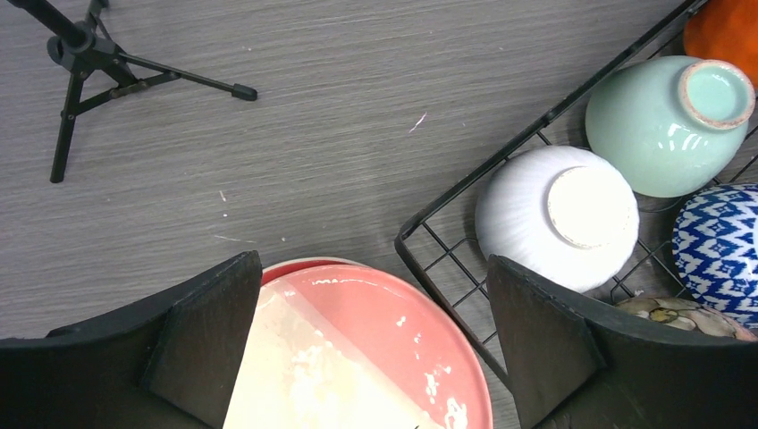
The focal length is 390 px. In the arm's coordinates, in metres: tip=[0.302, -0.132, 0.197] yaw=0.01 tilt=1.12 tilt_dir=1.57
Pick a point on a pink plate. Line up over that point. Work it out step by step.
Pink plate: pixel (383, 316)
Going straight down, the gripper lands at: (369, 286)
Gap right in the picture ≈ 0.010 m
Gap up in the picture ≈ -0.021 m
Picture right, in the arm's axes = (cos(yaw), sin(yaw)) = (cos(0.01), sin(0.01)) = (1.000, 0.010)
Picture up, in the arm's axes = (-sin(yaw), cos(yaw)) = (-0.010, 1.000)
Move = gap right * picture right + gap up * picture up = 0.010 * (1.000, 0.010) + (-0.021) * (-0.010, 1.000) = (0.010, -0.021) m
Goal = tip + move = (0.302, -0.132) + (0.010, -0.021) = (0.312, -0.153) m
Length of the move = sqrt(0.010^2 + (-0.021)^2) = 0.023 m
Lined up before the move (within 0.02 m)? 0.023 >= 0.02, so no
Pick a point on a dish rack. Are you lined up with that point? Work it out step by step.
Dish rack: pixel (435, 241)
Going straight down, the gripper lands at: (369, 286)
Gap right in the picture ≈ 0.057 m
Gap up in the picture ≈ 0.040 m
Picture right, in the arm's axes = (cos(yaw), sin(yaw)) = (cos(0.01), sin(0.01)) = (1.000, 0.010)
Picture up, in the arm's axes = (-sin(yaw), cos(yaw)) = (-0.010, 1.000)
Move = gap right * picture right + gap up * picture up = 0.057 * (1.000, 0.010) + 0.040 * (-0.010, 1.000) = (0.057, 0.041) m
Goal = tip + move = (0.302, -0.132) + (0.057, 0.041) = (0.359, -0.091) m
Length of the move = sqrt(0.057^2 + 0.041^2) = 0.070 m
Lined up (within 0.02 m)? 0.070 >= 0.02, so no
